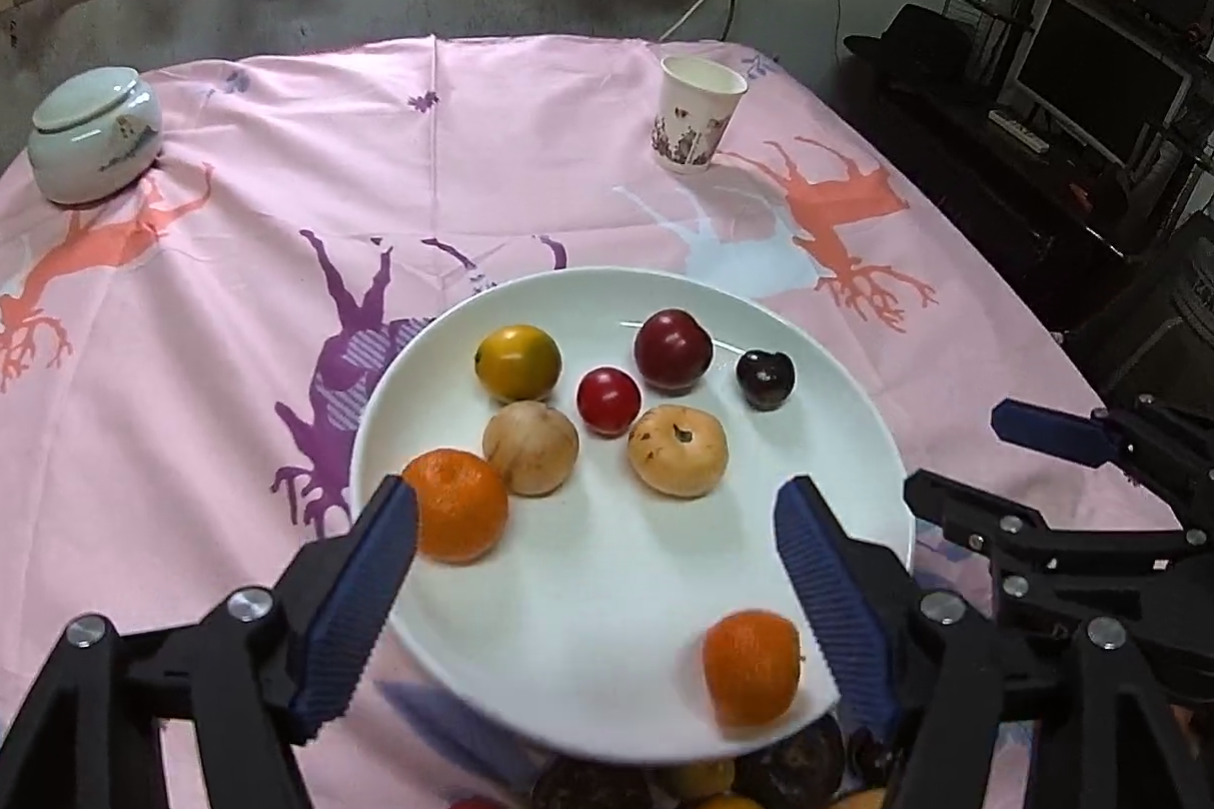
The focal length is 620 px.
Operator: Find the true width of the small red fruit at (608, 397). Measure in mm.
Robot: 30 millimetres.
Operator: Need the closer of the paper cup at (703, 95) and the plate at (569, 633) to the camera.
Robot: The plate.
